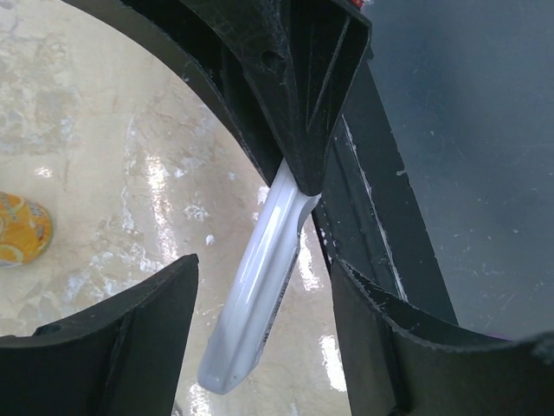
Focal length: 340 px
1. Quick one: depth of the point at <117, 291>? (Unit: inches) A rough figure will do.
The point at <117, 291> sits about 12 in away.
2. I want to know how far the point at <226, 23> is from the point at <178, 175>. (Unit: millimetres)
Straight line: 270 mm.
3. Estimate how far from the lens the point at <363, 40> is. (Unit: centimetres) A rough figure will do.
About 14 cm.
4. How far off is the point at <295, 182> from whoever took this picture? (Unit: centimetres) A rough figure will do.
16 cm, roughly.
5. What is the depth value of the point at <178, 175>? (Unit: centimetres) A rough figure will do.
About 35 cm.
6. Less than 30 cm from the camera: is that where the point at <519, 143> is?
No.
